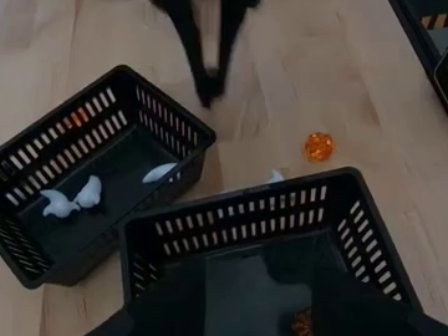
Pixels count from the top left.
### Is the black trays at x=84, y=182 less than 50cm from where the fingers end?
Yes.

